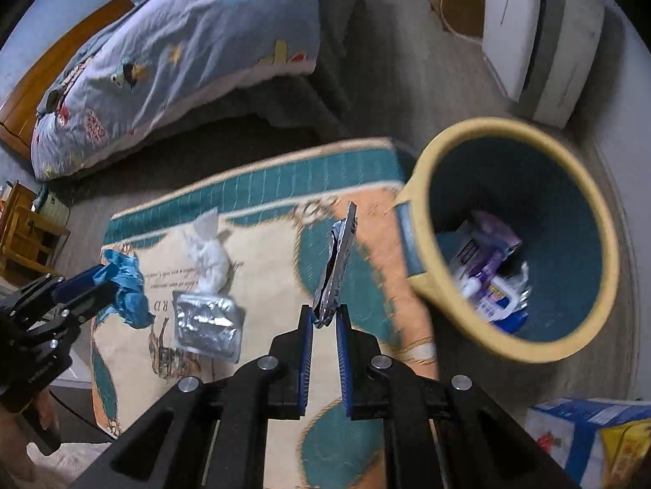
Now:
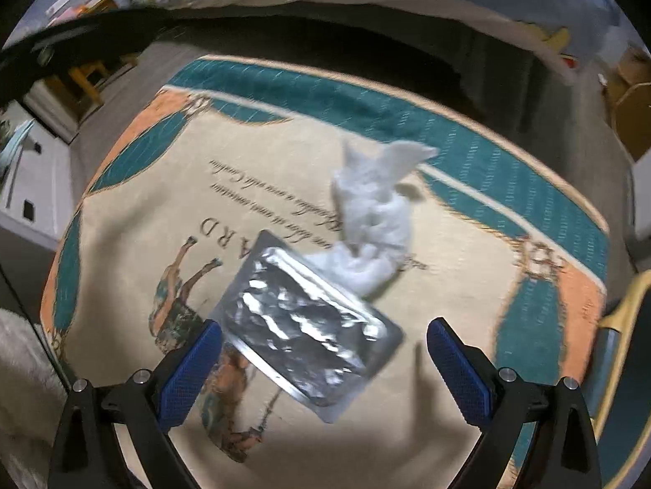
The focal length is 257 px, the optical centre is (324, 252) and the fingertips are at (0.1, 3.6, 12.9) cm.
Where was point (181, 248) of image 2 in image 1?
[150, 323]
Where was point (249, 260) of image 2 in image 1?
[175, 307]
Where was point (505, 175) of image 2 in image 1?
[273, 182]
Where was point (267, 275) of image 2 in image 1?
[182, 308]
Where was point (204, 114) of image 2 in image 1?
[131, 252]
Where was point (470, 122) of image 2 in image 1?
[246, 168]
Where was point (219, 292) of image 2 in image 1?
[172, 331]
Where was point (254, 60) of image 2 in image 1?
[139, 207]
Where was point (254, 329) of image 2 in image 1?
[187, 334]
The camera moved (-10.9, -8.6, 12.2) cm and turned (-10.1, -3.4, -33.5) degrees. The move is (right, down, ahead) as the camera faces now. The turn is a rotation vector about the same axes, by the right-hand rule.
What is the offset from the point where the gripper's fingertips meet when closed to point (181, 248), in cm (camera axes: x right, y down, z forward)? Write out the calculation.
Same point in image 1: (150, 323)
Lens distortion: too large to triangulate
Estimated depth ≈ 16.1 cm
Right of the camera ≈ -10.1 cm
Down from the camera ≈ -0.3 cm
From the fingertips = (right, down, depth) − fingertips = (-10.1, -0.3, 16.1) − (0.1, 3.6, 12.9) = (-10.2, -3.9, 3.2) cm
Would closing now pinch that exact spot? no
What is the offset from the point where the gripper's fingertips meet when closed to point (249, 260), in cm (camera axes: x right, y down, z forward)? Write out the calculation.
Same point in image 1: (175, 307)
Lens distortion: too large to triangulate
Estimated depth ≈ 14.3 cm
Right of the camera = (x − centre x) × depth ÷ focal length = (249 − 324) × 14.3 ÷ 257 = -4.2 cm
Down from the camera = (y − centre y) × depth ÷ focal length = (260 − 252) × 14.3 ÷ 257 = 0.4 cm
From the fingertips = (right, down, depth) − fingertips = (-4.2, 0.4, 14.3) − (0.1, 3.6, 12.9) = (-4.3, -3.2, 1.4) cm
Would closing now pinch that exact spot? no
